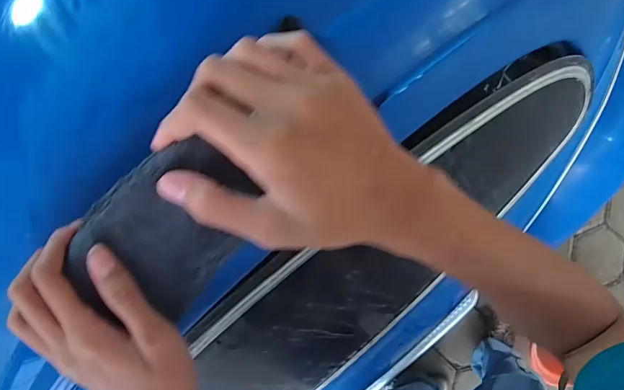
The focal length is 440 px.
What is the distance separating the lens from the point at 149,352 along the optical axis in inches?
8.66

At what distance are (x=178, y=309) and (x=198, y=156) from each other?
0.092 m

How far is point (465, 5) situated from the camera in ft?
0.971

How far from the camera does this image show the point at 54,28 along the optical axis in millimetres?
248

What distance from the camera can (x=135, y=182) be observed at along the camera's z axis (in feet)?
0.709

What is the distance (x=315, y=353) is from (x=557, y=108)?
402mm

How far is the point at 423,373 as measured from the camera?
4.272 ft

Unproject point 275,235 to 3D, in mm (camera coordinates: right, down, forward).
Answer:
(-18, 19, 213)

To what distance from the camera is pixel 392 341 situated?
62.2 cm

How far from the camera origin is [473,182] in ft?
1.418

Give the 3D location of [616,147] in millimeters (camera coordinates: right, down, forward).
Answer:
(576, -83, 697)

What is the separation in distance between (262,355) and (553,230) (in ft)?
2.104

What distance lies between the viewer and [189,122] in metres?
0.200

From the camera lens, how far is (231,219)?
0.210 meters

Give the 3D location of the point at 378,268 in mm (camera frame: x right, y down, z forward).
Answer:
(63, 72, 426)

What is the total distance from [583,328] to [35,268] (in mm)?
366
